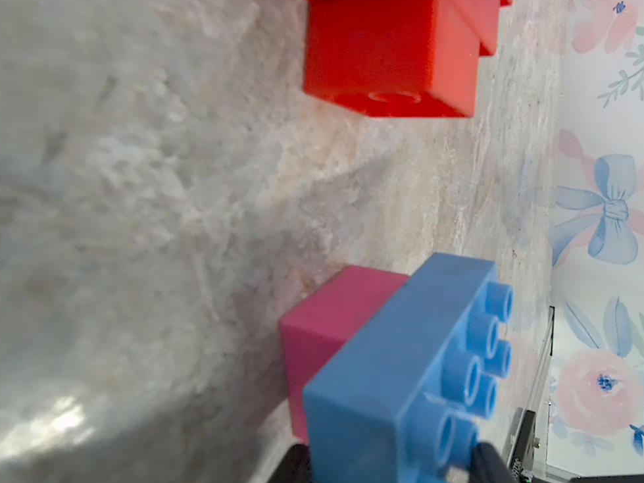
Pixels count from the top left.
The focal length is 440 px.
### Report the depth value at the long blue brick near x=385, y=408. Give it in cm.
7.4 centimeters

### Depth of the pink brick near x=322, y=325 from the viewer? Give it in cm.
9.7 centimeters

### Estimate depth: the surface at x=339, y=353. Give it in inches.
3.4 inches

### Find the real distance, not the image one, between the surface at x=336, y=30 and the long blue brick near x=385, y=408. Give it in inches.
2.7 inches

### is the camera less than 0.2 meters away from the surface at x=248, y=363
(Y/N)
Y

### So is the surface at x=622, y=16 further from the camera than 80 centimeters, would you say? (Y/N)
N

